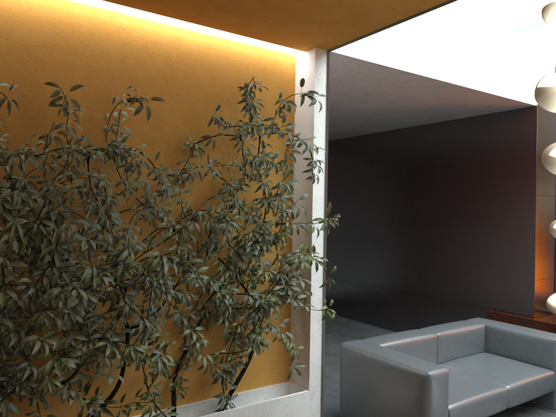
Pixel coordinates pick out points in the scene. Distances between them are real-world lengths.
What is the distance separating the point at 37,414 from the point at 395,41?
3812 mm

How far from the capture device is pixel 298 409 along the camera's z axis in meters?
3.58

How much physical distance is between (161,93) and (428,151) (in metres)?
4.47

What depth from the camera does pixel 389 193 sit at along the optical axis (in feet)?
23.7

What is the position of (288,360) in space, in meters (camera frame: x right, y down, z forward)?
(0.08, 1.21, 3.83)

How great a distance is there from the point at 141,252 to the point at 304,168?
1.38 meters

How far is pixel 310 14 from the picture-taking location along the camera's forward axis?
3.05m

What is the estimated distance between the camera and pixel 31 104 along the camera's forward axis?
2790 millimetres

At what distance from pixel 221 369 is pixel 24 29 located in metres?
2.42

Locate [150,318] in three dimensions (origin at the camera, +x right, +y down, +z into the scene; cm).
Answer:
(-78, 68, 295)

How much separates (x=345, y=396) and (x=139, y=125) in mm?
2668

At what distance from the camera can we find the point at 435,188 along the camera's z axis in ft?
21.5

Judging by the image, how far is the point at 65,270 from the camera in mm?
2899

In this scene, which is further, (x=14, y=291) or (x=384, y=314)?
(x=384, y=314)

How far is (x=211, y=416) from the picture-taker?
3177 mm

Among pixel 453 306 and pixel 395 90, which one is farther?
pixel 453 306

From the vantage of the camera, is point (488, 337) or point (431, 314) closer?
point (488, 337)

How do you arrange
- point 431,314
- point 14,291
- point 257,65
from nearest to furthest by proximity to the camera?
point 14,291 < point 257,65 < point 431,314

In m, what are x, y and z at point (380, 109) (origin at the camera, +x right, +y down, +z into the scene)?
(1.24, -1.19, 5.82)

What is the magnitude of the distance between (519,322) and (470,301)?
0.70m

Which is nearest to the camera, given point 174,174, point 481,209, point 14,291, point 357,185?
point 14,291

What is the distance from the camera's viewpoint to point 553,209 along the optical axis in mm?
5661

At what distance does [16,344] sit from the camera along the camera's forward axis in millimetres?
2614
